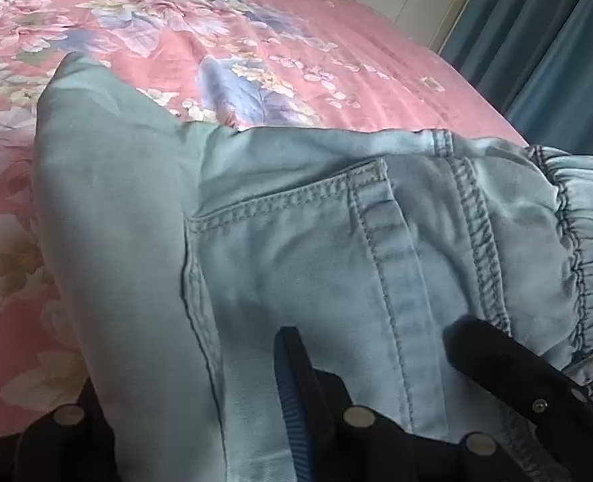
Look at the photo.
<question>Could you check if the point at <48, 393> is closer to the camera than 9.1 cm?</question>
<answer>nope</answer>
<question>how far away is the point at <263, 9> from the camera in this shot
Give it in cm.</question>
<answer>75.8 cm</answer>
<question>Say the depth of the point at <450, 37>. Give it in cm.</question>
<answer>265.1 cm</answer>
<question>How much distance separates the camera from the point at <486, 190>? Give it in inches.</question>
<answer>6.0 in</answer>
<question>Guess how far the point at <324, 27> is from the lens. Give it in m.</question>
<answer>0.822 m</answer>
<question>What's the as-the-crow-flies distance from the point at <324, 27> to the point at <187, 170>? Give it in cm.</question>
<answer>81.9 cm</answer>
